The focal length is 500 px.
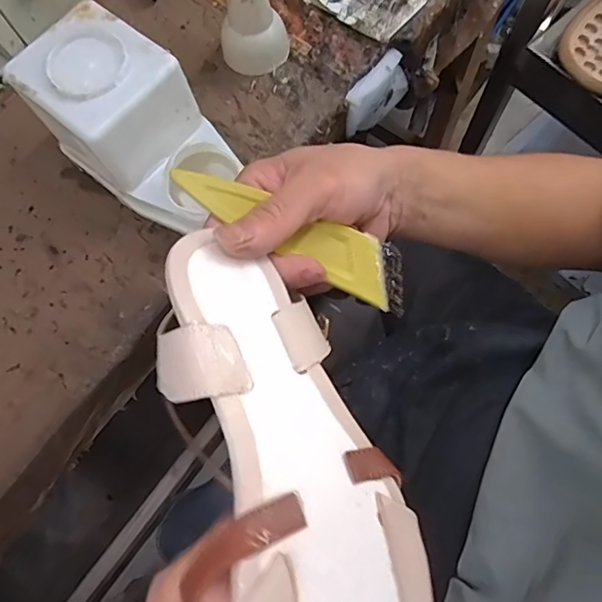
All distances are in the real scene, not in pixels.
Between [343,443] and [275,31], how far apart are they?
1.466ft

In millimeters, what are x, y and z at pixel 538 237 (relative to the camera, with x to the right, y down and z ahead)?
(165, -44, 340)

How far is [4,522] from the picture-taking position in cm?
43.6

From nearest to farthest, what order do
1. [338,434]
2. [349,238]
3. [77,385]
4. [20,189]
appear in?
1. [338,434]
2. [349,238]
3. [77,385]
4. [20,189]

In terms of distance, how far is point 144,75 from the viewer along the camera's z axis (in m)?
0.388

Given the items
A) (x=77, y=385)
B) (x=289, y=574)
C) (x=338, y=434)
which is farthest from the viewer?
(x=77, y=385)

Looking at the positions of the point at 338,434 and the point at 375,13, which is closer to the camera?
the point at 338,434

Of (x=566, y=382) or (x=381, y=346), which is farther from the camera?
(x=381, y=346)

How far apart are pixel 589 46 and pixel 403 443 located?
1.363ft

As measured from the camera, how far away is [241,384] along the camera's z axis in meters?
0.204

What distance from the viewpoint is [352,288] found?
26.5 cm

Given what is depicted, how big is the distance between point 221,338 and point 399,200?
0.468 ft

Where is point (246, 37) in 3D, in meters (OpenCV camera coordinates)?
(-0.054, -0.261, 0.487)

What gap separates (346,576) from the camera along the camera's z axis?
18.0 centimetres

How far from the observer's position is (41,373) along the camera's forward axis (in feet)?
1.460

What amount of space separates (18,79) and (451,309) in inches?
20.02

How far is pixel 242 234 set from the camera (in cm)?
23.2

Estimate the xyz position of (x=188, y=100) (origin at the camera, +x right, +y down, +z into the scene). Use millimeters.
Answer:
(-98, -175, 433)

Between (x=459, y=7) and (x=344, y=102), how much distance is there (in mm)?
208

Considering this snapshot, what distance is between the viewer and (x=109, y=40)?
39.6 centimetres

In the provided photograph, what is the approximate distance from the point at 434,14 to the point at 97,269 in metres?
0.441

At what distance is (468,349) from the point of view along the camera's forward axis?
52.4cm

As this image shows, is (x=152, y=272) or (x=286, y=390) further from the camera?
(x=152, y=272)
